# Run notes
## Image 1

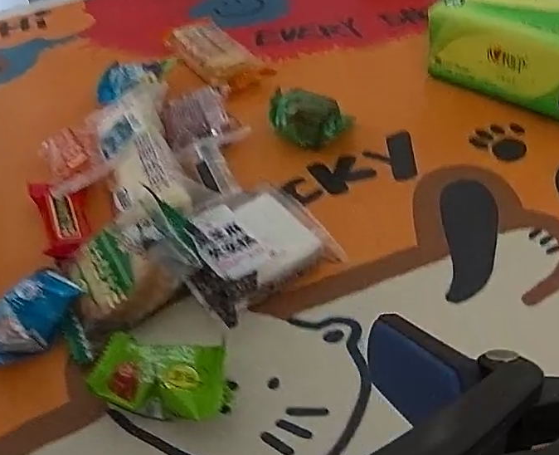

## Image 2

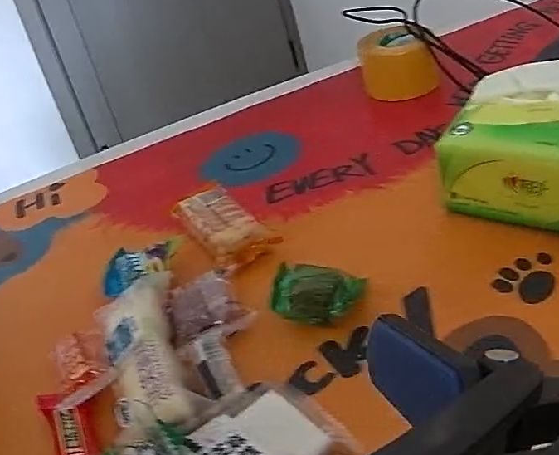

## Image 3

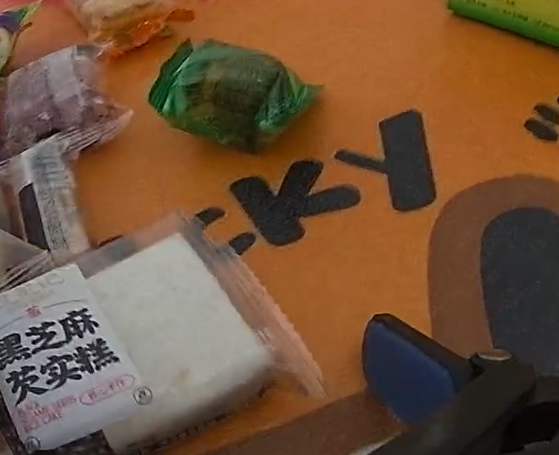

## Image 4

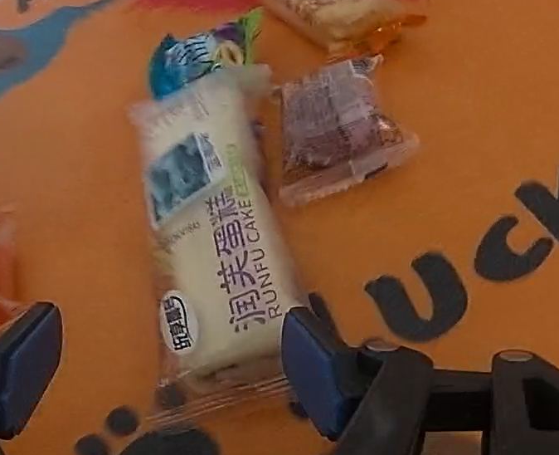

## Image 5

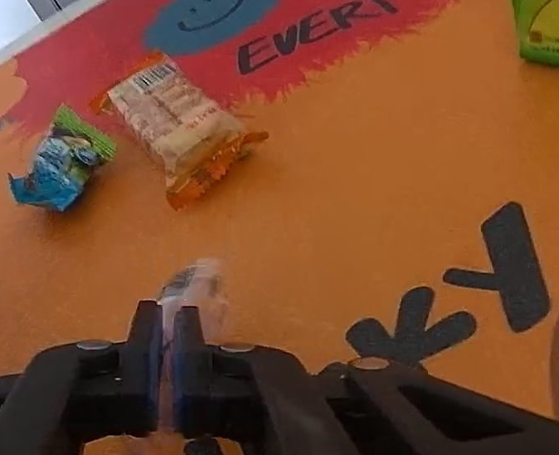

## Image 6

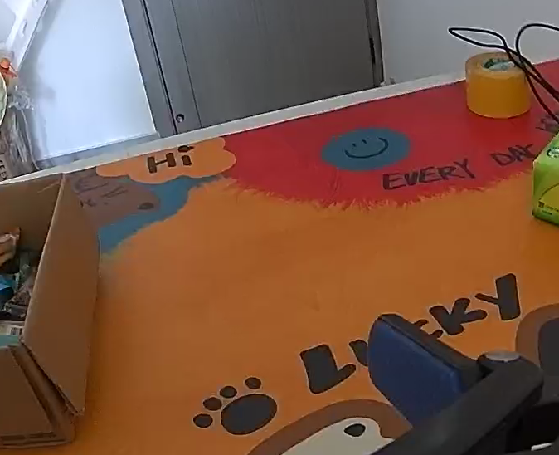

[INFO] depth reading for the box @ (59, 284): 404 mm
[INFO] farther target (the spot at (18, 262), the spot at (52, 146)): The spot at (52, 146)
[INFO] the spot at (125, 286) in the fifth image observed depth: 253 mm
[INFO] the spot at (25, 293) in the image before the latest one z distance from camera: 269 mm
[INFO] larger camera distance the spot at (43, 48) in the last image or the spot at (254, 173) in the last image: The spot at (43, 48) in the last image
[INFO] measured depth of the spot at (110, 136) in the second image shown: 2093 mm
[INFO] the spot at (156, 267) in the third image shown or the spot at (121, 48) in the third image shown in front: The spot at (156, 267) in the third image shown
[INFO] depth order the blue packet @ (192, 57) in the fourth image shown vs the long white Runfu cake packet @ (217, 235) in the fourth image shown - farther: The blue packet
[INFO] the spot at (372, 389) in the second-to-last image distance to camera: 88 mm
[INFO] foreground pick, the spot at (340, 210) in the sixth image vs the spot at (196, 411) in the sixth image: The spot at (196, 411) in the sixth image
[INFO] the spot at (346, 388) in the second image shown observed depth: 335 mm
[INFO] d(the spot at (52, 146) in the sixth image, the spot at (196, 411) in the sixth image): 1974 mm
